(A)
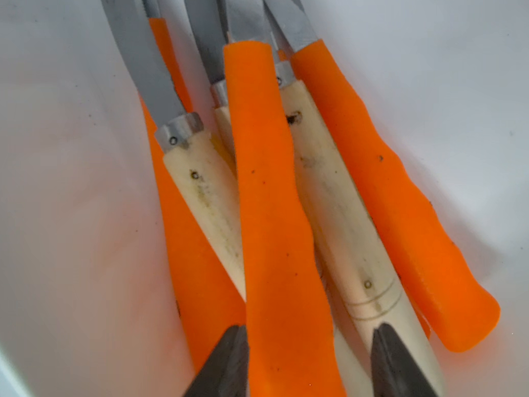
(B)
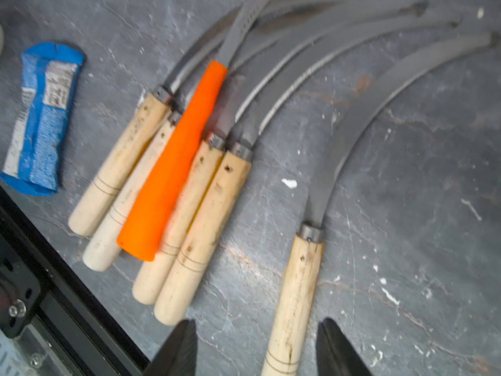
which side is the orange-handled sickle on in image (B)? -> left
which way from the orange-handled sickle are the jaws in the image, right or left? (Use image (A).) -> left
